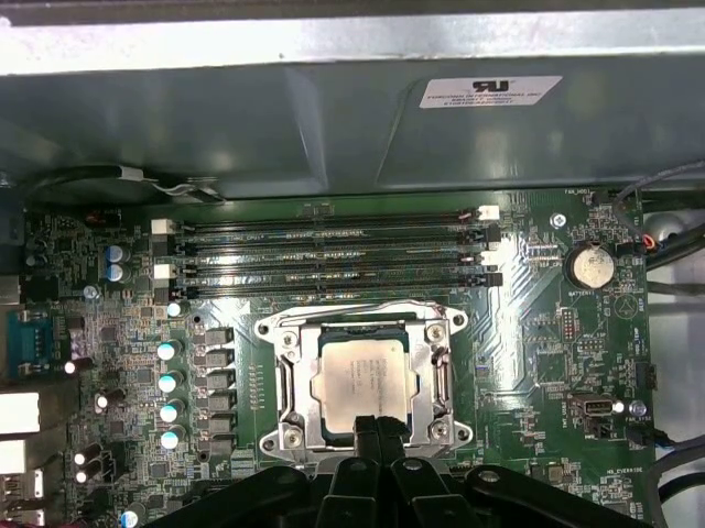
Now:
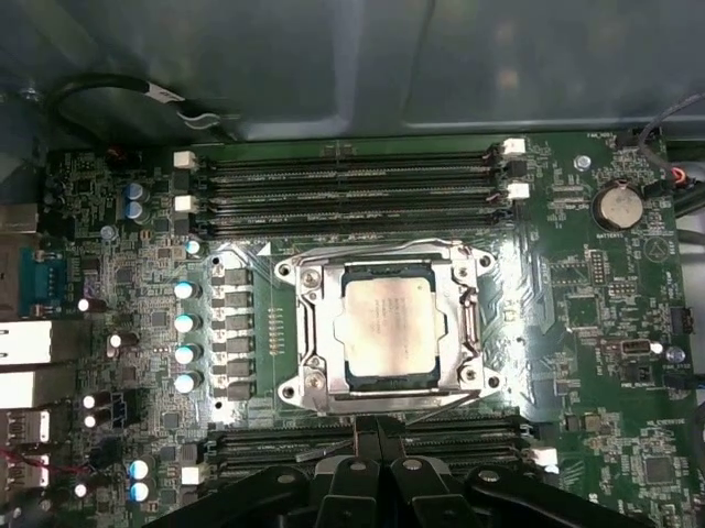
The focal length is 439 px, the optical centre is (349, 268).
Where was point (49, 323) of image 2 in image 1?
[37, 394]
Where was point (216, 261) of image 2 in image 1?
[197, 319]
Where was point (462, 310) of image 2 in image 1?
[434, 370]
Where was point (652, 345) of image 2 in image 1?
[614, 405]
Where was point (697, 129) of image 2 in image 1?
[674, 183]
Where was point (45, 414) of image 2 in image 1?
[39, 472]
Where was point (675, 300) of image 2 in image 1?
[641, 356]
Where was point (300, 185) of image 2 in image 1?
[278, 246]
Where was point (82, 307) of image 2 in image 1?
[68, 370]
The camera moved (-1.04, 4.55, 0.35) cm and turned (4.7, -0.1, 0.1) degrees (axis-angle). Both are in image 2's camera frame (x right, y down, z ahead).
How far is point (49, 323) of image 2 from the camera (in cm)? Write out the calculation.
Same point in image 1: (37, 394)
Lens distortion: small
With the camera's turn undone = (37, 394) rotated by (-4.7, 0.1, -0.1) degrees = (30, 434)
Shift in y = 434 - 323 = 111 px
Pixels from centre = 434 - 268 = 166 px
Depth = (focal length * move down - pixels from centre * move ahead) / shift = (439 * 4.55 - 166 * 0.35) / 111 = (1997.45 - 58.1) / 111 = 1939.35 / 111 = 17.5 cm
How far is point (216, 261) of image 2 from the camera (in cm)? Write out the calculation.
Same point in image 1: (197, 319)
Lens distortion: small
With the camera's turn undone = (197, 319) rotated by (-4.7, 0.1, -0.1) degrees = (196, 356)
Shift in y = 356 - 261 = 95 px
Pixels from centre = 356 - 268 = 88 px
Depth = (focal length * move down - pixels from centre * move ahead) / shift = (439 * 4.55 - 88 * 0.35) / 95 = (1997.45 - 30.8) / 95 = 1966.65 / 95 = 20.7 cm
